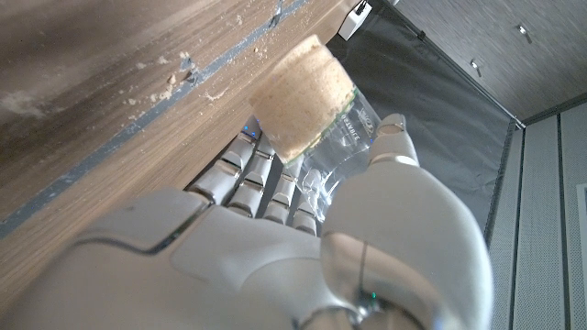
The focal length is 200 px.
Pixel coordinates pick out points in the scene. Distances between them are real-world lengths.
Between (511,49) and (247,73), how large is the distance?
2.154 m

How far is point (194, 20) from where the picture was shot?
18.8 cm

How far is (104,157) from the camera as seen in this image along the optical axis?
0.202 meters

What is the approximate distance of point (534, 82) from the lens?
156.9 centimetres

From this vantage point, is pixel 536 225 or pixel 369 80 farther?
pixel 536 225

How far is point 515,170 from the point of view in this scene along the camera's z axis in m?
1.603

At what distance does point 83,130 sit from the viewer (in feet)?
0.542

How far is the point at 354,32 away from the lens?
2.662 ft

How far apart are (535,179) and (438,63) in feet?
4.202

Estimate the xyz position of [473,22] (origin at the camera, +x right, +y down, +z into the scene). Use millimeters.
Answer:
(1321, -1035, 1523)

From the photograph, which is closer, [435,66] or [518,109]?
[435,66]

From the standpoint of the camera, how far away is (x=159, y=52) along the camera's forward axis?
17.9 cm

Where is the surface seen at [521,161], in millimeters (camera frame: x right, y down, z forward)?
(1773, -76, 1610)

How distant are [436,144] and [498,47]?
58.39 inches

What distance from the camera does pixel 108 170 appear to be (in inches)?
8.57

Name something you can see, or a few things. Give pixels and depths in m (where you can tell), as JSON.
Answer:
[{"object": "sugar cup", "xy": [316, 124]}, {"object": "desk", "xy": [83, 101], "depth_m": 0.151}]

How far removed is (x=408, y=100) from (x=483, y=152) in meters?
0.378

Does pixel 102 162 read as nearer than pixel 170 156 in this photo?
Yes
